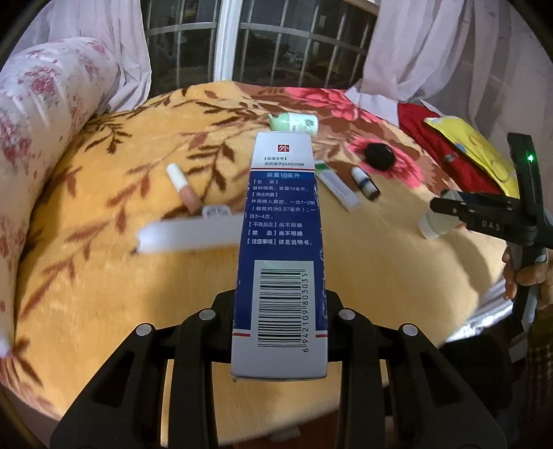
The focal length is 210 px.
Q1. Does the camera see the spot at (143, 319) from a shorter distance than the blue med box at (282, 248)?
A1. No.

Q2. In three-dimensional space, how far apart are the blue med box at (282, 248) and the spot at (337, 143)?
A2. 37.9 centimetres or so.

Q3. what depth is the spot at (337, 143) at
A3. About 39.6 centimetres from the camera.

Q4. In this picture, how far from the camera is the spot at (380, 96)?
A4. Its depth is about 54.4 centimetres.

